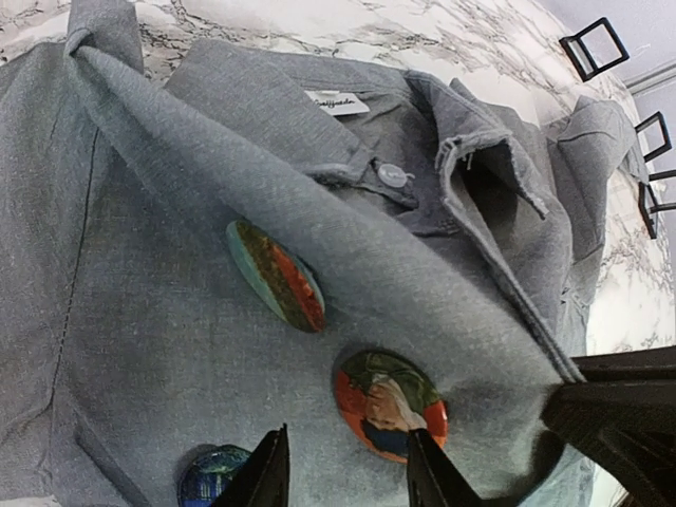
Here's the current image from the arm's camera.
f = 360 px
distance from camera to the spot at (166, 214)? Give it in cm. Answer: 13.6cm, roughly.
Relative to the camera, is the spot at (604, 44) farther off than the spot at (298, 387)? Answer: yes
Which one's further back, the spot at (405, 130) or the spot at (189, 69)? Answer: That's the spot at (405, 130).
What's the z-distance of the spot at (158, 376) from the camera? Give it in cm. Answer: Somewhere near 12.5cm.
Give me the depth of the spot at (447, 321). Give it in cm. Answer: 7.7cm, roughly.
Not the pixel distance, the real one: how far is the spot at (158, 376) from the spot at (166, 214)? Give it in cm. Answer: About 6.7cm apart.
